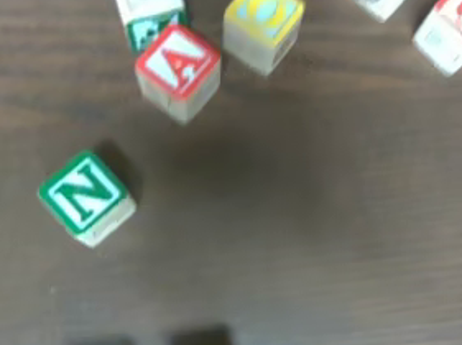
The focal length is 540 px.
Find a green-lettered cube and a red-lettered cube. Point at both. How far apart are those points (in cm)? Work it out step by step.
Green-lettered cube: pixel (83, 194), depth ≈ 22.9 cm
Red-lettered cube: pixel (178, 63), depth ≈ 24.5 cm
Gap in the image plane ≈ 7.2 cm
Depth gap = 24.5 - 22.9 = 1.6 cm
Distance = √(gap in the image plane² + depth gap²) = √(7.2² + 1.6²) = 7.4 cm
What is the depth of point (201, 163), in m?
0.267
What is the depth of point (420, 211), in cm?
27.1
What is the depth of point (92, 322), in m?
0.247
